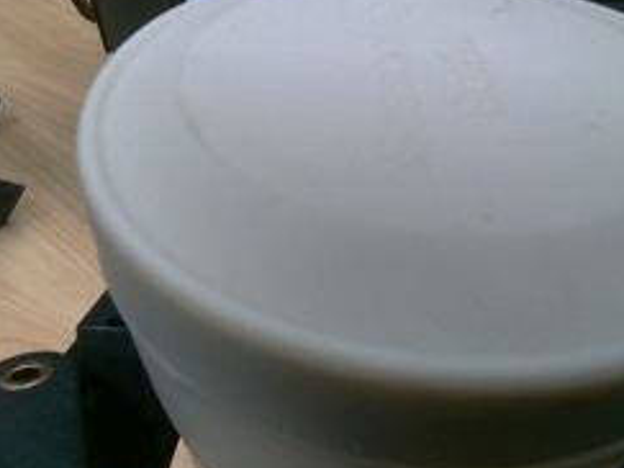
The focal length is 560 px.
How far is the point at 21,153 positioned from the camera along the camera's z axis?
27.6cm

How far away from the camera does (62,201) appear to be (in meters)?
0.247

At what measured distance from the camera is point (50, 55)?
0.347 m

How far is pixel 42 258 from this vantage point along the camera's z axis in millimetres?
221

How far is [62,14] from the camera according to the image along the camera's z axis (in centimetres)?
38.8

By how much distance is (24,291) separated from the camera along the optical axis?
20.9 cm

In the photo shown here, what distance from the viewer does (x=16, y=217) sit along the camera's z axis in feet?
0.785

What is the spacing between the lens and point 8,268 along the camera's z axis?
0.217 metres
